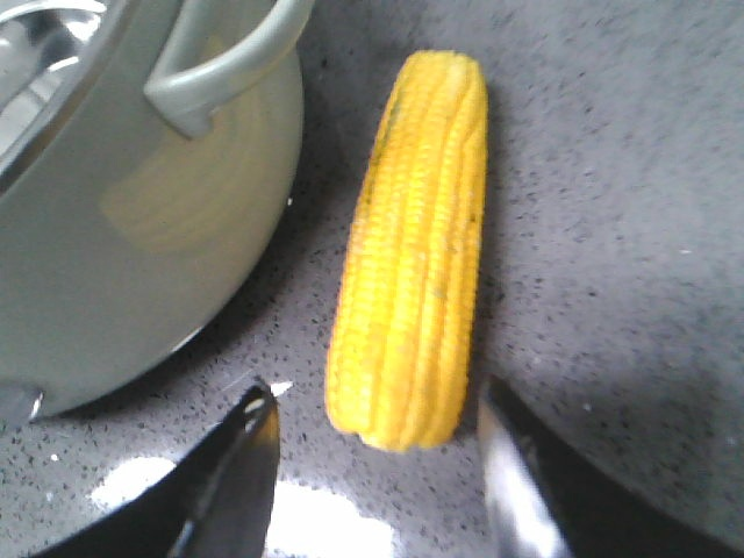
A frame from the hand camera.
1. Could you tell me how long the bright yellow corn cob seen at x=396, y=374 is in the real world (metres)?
0.152 metres
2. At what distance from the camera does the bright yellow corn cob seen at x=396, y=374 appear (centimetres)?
18.4 centimetres
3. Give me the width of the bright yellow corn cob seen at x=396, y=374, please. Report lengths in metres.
0.047 metres
